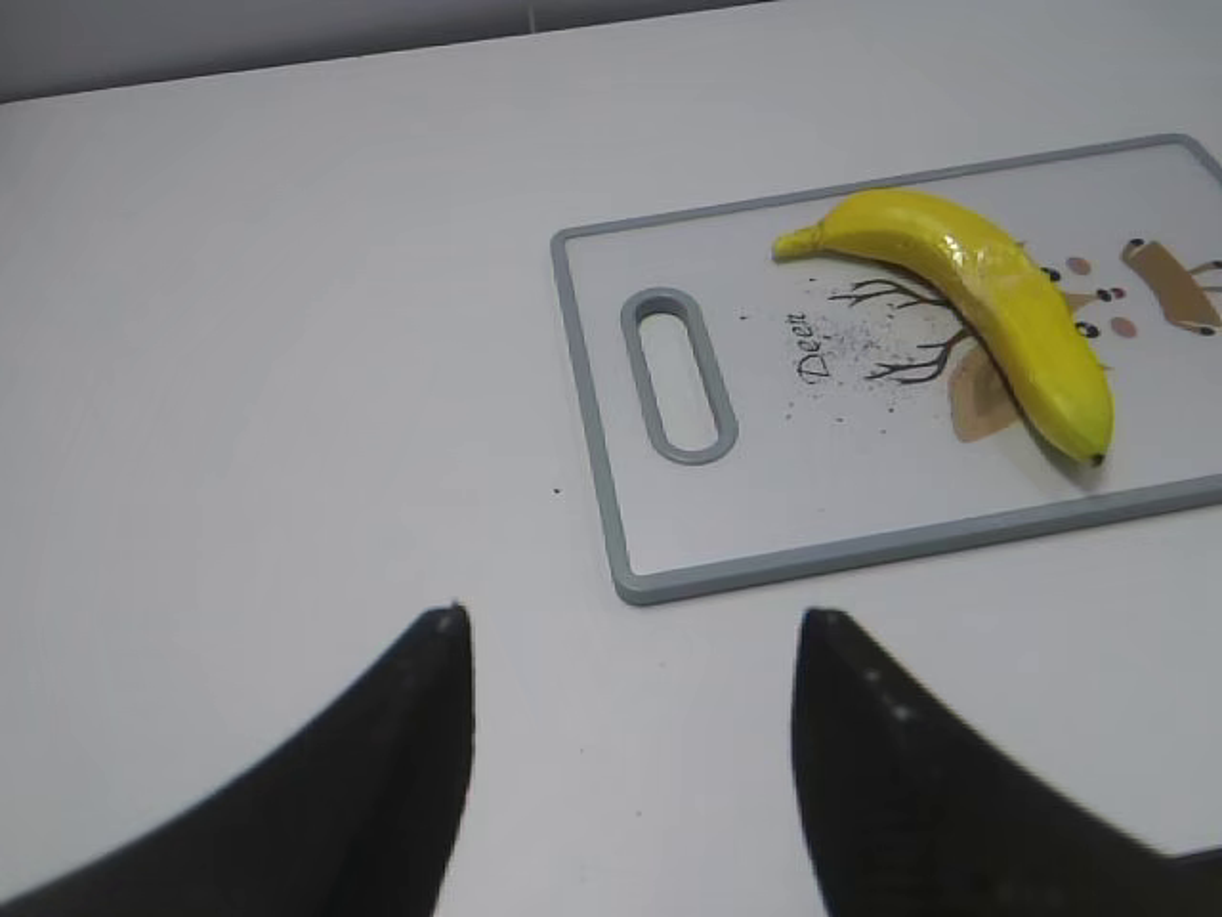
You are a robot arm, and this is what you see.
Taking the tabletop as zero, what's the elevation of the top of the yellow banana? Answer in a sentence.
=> Its top is 0.04 m up.
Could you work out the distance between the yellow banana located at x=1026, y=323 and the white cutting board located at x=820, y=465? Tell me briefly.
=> Roughly 0.11 m.
